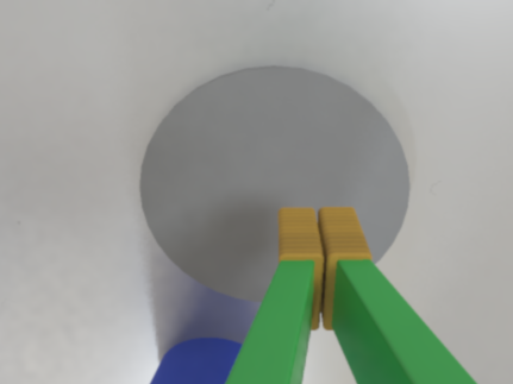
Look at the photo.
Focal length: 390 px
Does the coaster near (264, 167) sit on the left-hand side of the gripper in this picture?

yep

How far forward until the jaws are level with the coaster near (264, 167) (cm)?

3.6 centimetres

